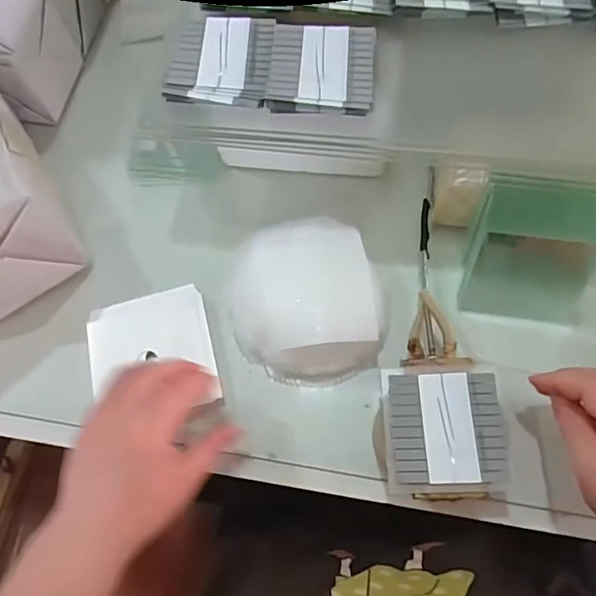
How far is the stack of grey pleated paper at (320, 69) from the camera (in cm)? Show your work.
Edge pixels: (268, 71), (373, 71)
Physical size ≈ 8.2 cm
Size in the image = 373 - 268 = 105 px
Focal length ≈ 510 px
Distance = focal length · physical size / size in the image = 510 · 8.2 / 105 = 39.8 cm
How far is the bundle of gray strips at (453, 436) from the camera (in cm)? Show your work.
Edge pixels: (385, 429), (506, 429)
Physical size ≈ 8.8 cm
Size in the image = 506 - 385 = 121 px
Distance = focal length · physical size / size in the image = 510 · 8.8 / 121 = 37.1 cm
